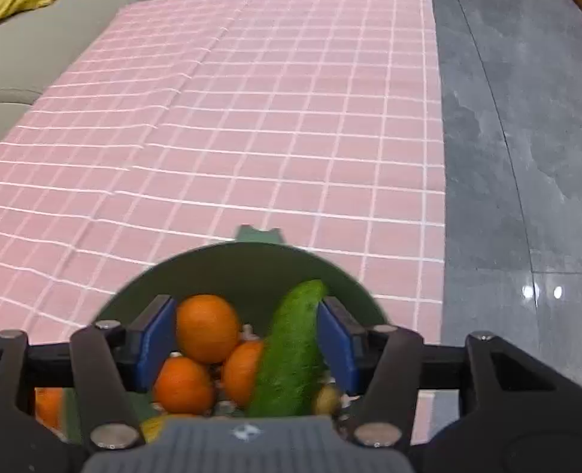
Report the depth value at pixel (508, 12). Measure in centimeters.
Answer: 149.5 centimeters.
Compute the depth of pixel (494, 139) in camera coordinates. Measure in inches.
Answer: 40.7 inches.
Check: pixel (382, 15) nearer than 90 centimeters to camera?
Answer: Yes.
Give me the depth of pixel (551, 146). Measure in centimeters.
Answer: 99.2 centimeters.
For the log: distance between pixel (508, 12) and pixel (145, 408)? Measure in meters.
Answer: 1.856 meters.
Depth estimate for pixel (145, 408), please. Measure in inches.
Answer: 11.5 inches.
